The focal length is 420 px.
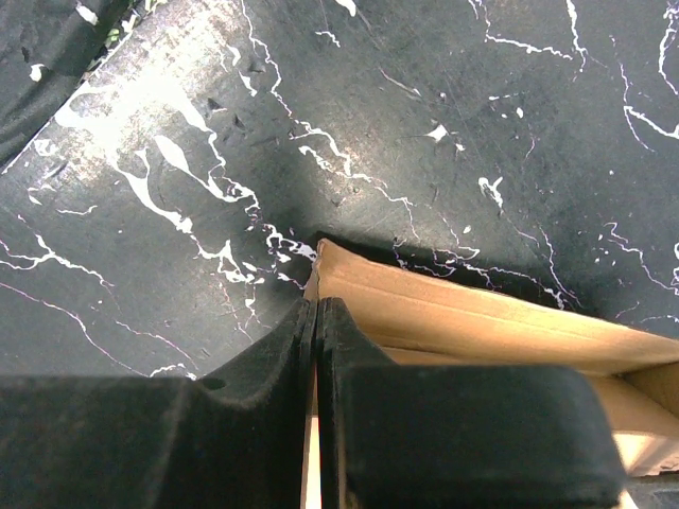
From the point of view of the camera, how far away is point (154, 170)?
5.98 inches

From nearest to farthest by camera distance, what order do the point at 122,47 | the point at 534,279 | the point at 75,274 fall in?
the point at 122,47, the point at 75,274, the point at 534,279

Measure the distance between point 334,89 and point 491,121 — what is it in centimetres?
6.3

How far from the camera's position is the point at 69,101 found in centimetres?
14.0

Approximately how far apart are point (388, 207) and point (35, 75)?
0.433 ft

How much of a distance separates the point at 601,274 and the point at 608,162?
0.05 meters

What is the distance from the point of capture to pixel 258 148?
0.508 ft

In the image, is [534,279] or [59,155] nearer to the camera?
[59,155]

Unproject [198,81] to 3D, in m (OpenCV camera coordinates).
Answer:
(-0.049, -0.062, 0.144)

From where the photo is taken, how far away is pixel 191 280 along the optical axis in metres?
0.17

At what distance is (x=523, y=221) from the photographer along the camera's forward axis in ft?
0.59

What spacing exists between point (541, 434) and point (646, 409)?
0.663 feet

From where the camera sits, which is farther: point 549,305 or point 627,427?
point 549,305

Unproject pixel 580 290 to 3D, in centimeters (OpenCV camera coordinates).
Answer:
(11.5, 1.5, 19.8)

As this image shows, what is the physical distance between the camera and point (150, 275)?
165 mm

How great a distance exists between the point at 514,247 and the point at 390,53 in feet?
0.32

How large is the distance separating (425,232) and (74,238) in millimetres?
138

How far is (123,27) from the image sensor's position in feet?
0.45

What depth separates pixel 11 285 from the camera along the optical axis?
159 mm

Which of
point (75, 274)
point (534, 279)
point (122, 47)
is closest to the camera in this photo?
point (122, 47)

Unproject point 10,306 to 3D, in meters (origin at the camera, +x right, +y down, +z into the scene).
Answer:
(-0.129, 0.019, 0.162)

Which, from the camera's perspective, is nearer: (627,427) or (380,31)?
(380,31)

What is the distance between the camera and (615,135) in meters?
0.17
